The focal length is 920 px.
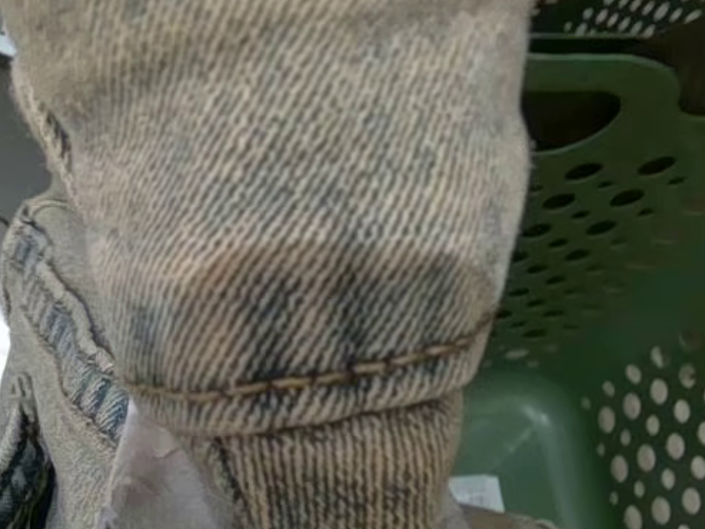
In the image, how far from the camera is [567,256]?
0.598 metres

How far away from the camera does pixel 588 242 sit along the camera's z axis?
1.927ft

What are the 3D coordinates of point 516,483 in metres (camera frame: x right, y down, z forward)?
(0.118, 0.164, 0.716)

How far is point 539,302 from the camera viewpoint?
2.132ft

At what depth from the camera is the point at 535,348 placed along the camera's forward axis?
706 mm

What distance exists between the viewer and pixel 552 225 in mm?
562

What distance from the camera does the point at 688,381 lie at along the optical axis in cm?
63.5

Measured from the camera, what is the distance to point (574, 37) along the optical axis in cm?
42.1

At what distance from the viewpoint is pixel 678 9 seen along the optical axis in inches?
16.58

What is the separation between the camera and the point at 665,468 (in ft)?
2.138

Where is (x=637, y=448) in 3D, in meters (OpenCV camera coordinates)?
(0.190, 0.127, 0.675)

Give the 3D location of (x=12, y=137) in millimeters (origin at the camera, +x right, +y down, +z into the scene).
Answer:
(-184, -69, 484)
